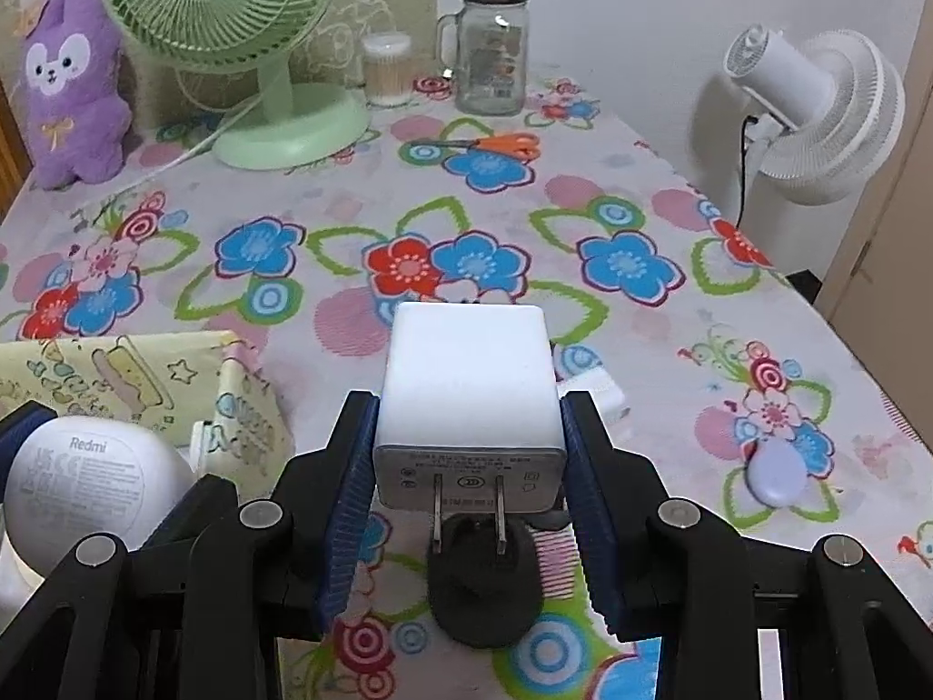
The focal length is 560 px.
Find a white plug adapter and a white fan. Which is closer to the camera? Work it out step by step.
White plug adapter: at (470, 421), depth ~ 11.0 cm
White fan: at (833, 96), depth ~ 65.1 cm
Depths: 11.0 < 65.1
Answer: white plug adapter
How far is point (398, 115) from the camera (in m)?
0.596
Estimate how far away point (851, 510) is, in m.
0.248
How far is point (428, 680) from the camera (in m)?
0.199
